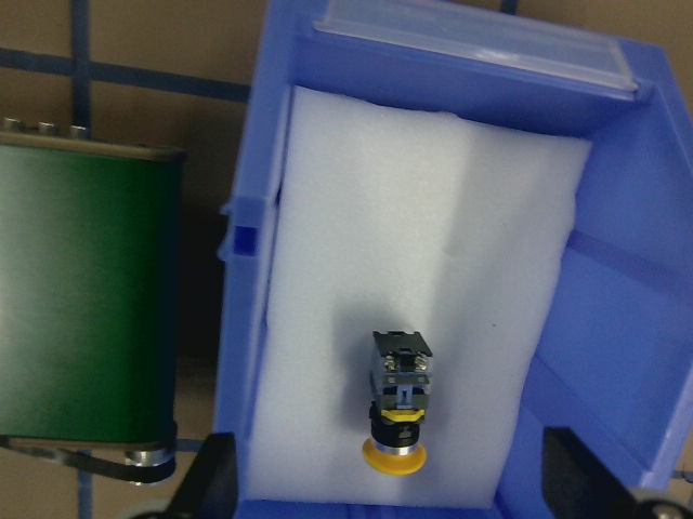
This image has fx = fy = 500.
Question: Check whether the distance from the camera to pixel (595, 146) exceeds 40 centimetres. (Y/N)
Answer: N.

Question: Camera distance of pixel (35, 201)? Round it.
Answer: 23 centimetres.

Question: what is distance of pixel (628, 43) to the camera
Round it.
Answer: 26 centimetres.

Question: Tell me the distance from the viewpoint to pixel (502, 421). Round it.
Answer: 33 centimetres.

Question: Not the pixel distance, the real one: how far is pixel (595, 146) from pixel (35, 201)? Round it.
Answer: 29 centimetres.

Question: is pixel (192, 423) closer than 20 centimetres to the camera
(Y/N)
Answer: N.

